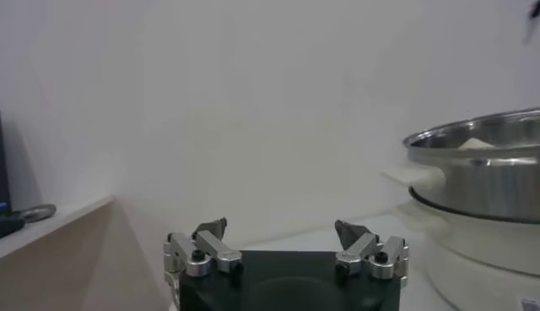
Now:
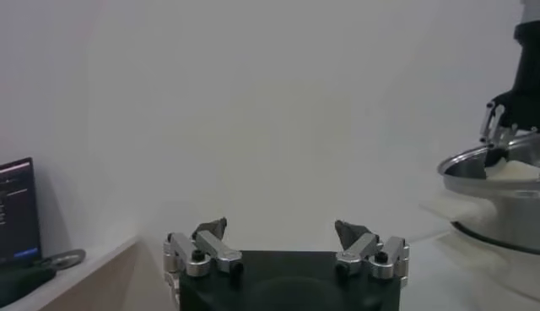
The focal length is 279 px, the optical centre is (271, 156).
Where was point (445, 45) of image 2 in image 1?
[428, 24]
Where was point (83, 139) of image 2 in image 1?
[55, 94]
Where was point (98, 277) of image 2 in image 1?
[70, 234]
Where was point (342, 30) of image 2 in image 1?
[329, 0]
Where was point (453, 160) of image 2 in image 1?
[419, 135]
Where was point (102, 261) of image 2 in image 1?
[73, 216]
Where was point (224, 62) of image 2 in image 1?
[206, 25]
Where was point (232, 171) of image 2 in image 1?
[209, 136]
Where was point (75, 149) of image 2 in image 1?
[47, 104]
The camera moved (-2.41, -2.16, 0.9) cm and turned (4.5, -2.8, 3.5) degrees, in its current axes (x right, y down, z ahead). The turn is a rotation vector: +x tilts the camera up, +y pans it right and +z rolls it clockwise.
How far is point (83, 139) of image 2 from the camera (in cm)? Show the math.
Match in image 1: (55, 94)
Lens distortion: small
Corrected for the turn = (55, 94) rotated by (-4.5, 2.8, -3.5) degrees = (76, 131)
Disparity in y = 131 - 139 = -8 px, too small to triangulate
Depth ≈ 67.6 cm
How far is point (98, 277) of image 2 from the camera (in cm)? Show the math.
Match in image 1: (70, 234)
Lens distortion: small
Corrected for the turn = (70, 234) rotated by (-4.5, 2.8, -3.5) degrees = (91, 267)
Disparity in y = 267 - 277 = -10 px
Pixels from centre = 267 - 156 = 111 px
Depth = (focal length · move down - pixels from centre · move ahead) / disparity = (279 · (-2.16) - 111 · 0.9) / (-10) = (-602.64 - 99.9) / (-10) = -702.54 / (-10) = 70.3 cm
